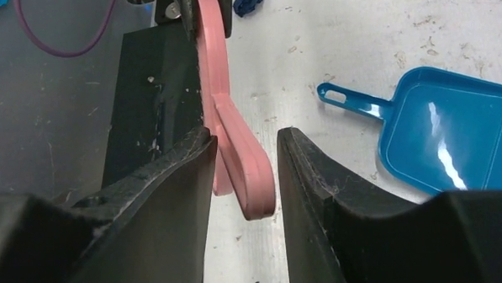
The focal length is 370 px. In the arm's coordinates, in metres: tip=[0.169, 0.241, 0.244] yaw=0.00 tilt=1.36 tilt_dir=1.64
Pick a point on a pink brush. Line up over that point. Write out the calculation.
Pink brush: at (240, 162)
Going straight down, the gripper lands at: (244, 135)
Gap right in the picture ~ 0.008 m
Gap up in the picture ~ -0.020 m
Picture right, in the arm's axes = (cos(yaw), sin(yaw)) = (cos(0.00), sin(0.00)) = (1.000, 0.000)
Picture up, in the arm's axes = (-sin(yaw), cos(yaw)) = (0.000, 1.000)
Move = gap right * picture right + gap up * picture up = 0.008 * (1.000, 0.000) + (-0.020) * (0.000, 1.000) = (0.008, -0.020) m
Goal = tip + move = (0.169, 0.241) + (0.008, -0.020) = (0.177, 0.221) m
Length of the move = sqrt(0.008**2 + (-0.020)**2) = 0.022 m
Lined up to begin with (within 0.02 m)? 0.022 >= 0.02, so no
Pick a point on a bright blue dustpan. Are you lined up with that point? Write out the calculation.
Bright blue dustpan: at (451, 115)
Going straight down, the gripper lands at: (244, 135)
Gap right in the picture ~ 0.133 m
Gap up in the picture ~ 0.087 m
Picture right, in the arm's axes = (cos(yaw), sin(yaw)) = (cos(0.00), sin(0.00)) = (1.000, 0.000)
Picture up, in the arm's axes = (-sin(yaw), cos(yaw)) = (0.000, 1.000)
Move = gap right * picture right + gap up * picture up = 0.133 * (1.000, 0.000) + 0.087 * (0.000, 1.000) = (0.133, 0.087) m
Goal = tip + move = (0.169, 0.241) + (0.133, 0.087) = (0.302, 0.328) m
Length of the move = sqrt(0.133**2 + 0.087**2) = 0.159 m
Lined up (within 0.02 m)? 0.159 >= 0.02, so no
